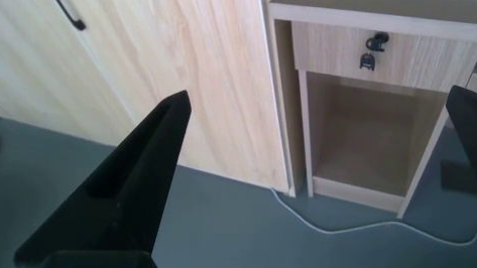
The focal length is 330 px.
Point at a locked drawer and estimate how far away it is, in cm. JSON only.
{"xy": [424, 62], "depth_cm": 53.3}
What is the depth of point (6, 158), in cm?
109.5
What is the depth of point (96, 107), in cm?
89.4
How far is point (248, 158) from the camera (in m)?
0.876
